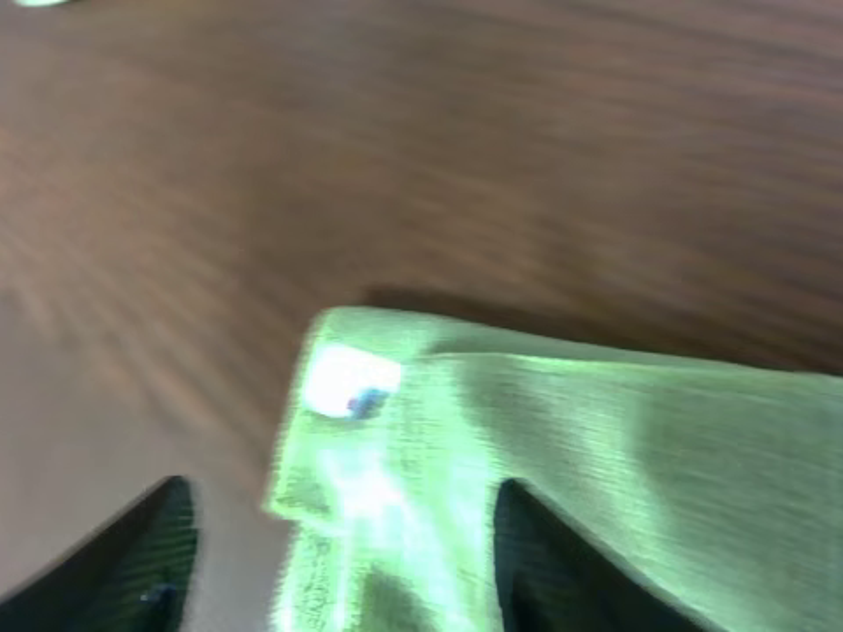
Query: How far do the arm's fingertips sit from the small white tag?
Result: 0.077 meters
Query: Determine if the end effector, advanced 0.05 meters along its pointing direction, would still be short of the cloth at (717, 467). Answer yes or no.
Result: no
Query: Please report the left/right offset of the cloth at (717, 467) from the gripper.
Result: right 0.081 meters
